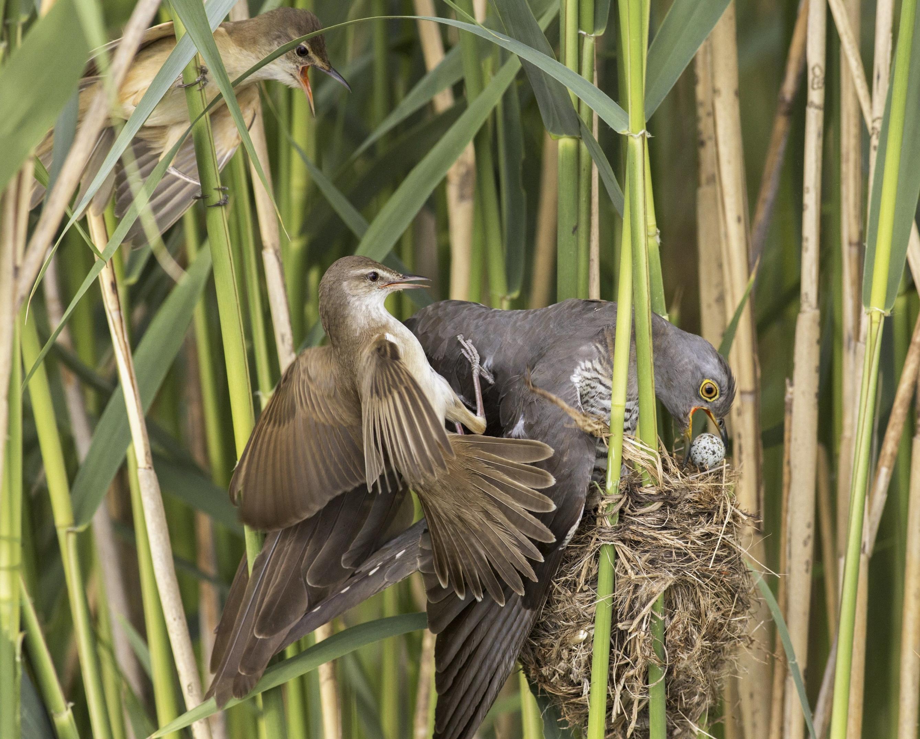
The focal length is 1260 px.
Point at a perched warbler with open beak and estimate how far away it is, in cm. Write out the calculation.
Location: (176, 107)
Edges: (32, 203), (317, 18)
Apparent span = √((317 - 32)² + (203 - 18)²) = 340 px
True span ≈ 17.4 cm
Depth = focal length · true span / apparent span = 1260 · 17.4 / 340 = 64.5 cm
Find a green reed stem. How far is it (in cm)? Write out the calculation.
Location: (228, 325)
Edges: (178, 21), (278, 734)
Apparent span = √((278 - 178)² + (734 - 21)²) = 720 px
True span ≈ 31.4 cm
Depth = focal length · true span / apparent span = 1260 · 31.4 / 720 = 55.0 cm
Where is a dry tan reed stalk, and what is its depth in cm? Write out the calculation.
Location: (743, 350)
Edges: (727, 7), (760, 731)
Apparent span = √((760 - 727)² + (731 - 7)²) = 725 px
True span ≈ 40.2 cm
Depth = focal length · true span / apparent span = 1260 · 40.2 / 725 = 69.9 cm
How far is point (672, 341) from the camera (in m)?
0.662
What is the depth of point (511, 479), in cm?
56.1
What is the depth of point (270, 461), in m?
0.604
